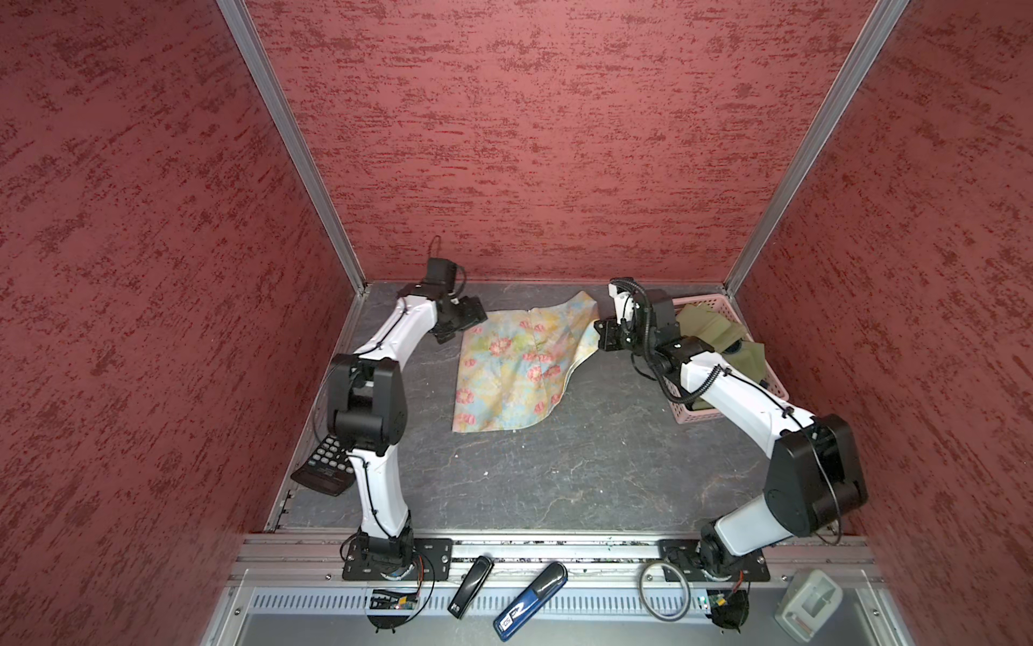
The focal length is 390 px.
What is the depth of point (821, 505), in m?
0.446
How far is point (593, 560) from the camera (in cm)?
76.6
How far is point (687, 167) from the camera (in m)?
0.974
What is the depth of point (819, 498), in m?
0.444
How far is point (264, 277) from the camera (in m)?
0.830
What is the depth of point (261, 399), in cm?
81.5
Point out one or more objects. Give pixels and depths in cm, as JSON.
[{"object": "blue black stapler", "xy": [550, 582], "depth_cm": 68.1}, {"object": "coiled grey cable ring", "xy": [658, 561], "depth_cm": 75.9}]
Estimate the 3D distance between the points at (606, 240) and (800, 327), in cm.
54.4
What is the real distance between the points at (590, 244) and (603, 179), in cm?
21.0
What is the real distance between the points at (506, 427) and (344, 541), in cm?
39.1
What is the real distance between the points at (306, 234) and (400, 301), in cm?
49.4
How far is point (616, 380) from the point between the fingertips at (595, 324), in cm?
21.5
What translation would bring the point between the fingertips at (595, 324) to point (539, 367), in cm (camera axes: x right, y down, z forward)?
-12.4, 11.4, 14.2
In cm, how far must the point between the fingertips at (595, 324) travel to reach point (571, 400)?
22.3
